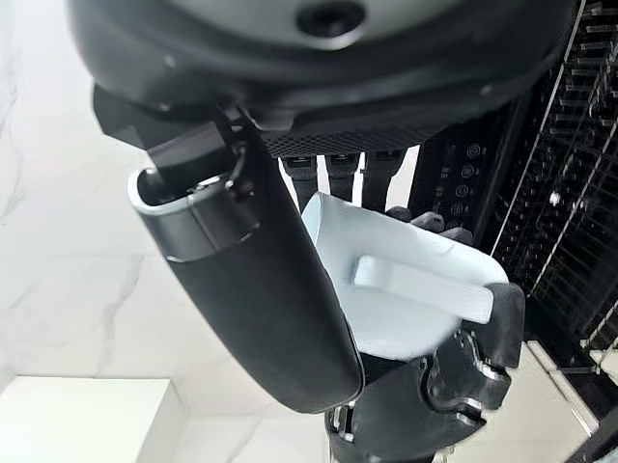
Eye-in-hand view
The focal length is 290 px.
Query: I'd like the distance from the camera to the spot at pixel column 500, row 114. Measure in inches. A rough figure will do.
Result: approx. 12 inches
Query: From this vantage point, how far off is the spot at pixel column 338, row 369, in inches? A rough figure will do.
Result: approx. 3 inches
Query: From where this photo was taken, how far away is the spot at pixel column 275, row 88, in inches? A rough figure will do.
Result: approx. 2 inches
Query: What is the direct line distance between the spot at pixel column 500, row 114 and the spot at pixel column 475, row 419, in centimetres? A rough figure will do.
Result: approx. 30 centimetres
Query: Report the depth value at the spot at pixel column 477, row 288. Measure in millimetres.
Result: approx. 135 millimetres
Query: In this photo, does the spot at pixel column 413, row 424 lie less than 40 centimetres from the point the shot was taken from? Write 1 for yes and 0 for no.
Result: 1
